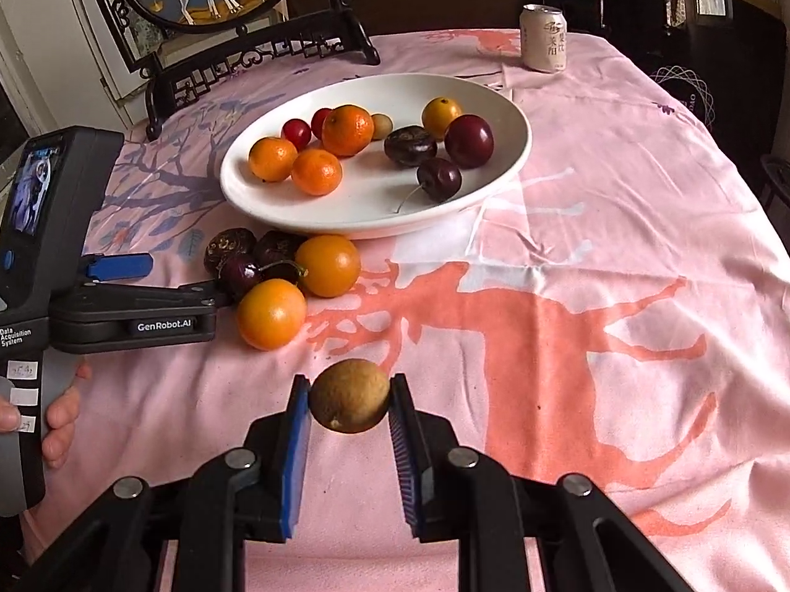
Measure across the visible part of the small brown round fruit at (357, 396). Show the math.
Real size ≈ 2.4 cm
Opposite edges: (309, 396), (388, 396)
Size in pixels = 388 − 309 = 79 px
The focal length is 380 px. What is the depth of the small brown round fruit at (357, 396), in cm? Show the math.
Distance from the camera = focal length × real size ÷ size in pixels = 380 × 2.4 ÷ 79 = 11.5 cm
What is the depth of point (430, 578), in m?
0.114
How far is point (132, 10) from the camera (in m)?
0.414
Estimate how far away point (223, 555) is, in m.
0.048
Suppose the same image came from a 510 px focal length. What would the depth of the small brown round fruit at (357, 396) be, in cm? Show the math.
Distance from the camera = focal length × real size ÷ size in pixels = 510 × 2.4 ÷ 79 = 15.5 cm
